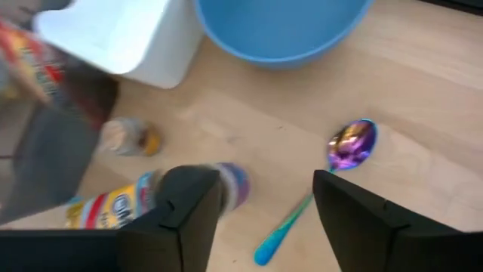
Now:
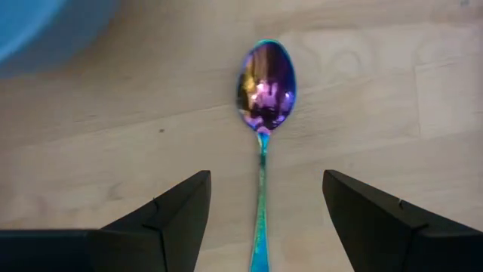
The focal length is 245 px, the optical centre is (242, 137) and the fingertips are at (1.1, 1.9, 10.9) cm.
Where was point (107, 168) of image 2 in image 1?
[239, 126]
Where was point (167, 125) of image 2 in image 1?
[285, 127]
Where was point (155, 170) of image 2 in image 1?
[261, 144]
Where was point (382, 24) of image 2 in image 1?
[448, 157]
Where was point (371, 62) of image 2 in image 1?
[426, 173]
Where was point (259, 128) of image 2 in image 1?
[333, 160]
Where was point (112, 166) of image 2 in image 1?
[242, 127]
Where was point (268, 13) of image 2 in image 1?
[380, 107]
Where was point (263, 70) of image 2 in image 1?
[358, 132]
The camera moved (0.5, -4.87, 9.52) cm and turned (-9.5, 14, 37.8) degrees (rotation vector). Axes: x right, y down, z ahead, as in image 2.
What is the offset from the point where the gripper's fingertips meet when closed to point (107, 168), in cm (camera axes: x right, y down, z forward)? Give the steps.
In image 1: (239, 126)
Lens distortion: small
With the camera's turn undone = (239, 126) rotated by (9.5, -14, -37.8) degrees = (161, 111)
Disparity in y = 111 − 168 = -57 px
Pixels from centre = 111 − 137 = -26 px
Depth = (focal length × move down − pixels from centre × move ahead) ÷ disparity = (245 × (-4.87) − (-26) × 9.52) ÷ (-57) = (-1193.15 − (-247.52)) ÷ (-57) = -945.63 ÷ (-57) = 16.6 cm
Right of the camera = (x − centre x) × depth ÷ focal length = (107 − 242) × 16.6 ÷ 245 = -9.1 cm
Down from the camera = (y − centre y) × depth ÷ focal length = (168 − 137) × 16.6 ÷ 245 = 2.1 cm
Offset = (right, down, depth) − fingertips = (-9.1, 2.1, 16.6) − (1.1, 1.9, 10.9) = (-10.2, 0.2, 5.7) cm
Between the fingers? no
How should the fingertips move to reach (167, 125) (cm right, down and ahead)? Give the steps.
In image 1: (285, 127)
Lens distortion: small
With the camera's turn undone = (285, 127) rotated by (9.5, -14, -37.8) degrees = (200, 83)
Disparity in y = 83 − 125 = -42 px
Pixels from centre = 83 − 137 = -54 px
Depth = (focal length × move down − pixels from centre × move ahead) ÷ disparity = (245 × (-4.87) − (-54) × 9.52) ÷ (-42) = (-1193.15 − (-514.08)) ÷ (-42) = -679.07 ÷ (-42) = 16.2 cm
Right of the camera = (x − centre x) × depth ÷ focal length = (167 − 242) × 16.2 ÷ 245 = -5.0 cm
Down from the camera = (y − centre y) × depth ÷ focal length = (125 − 137) × 16.2 ÷ 245 = -0.8 cm
Offset = (right, down, depth) − fingertips = (-5.0, -0.8, 16.2) − (1.1, 1.9, 10.9) = (-6.1, -2.7, 5.3) cm
Between the fingers? no
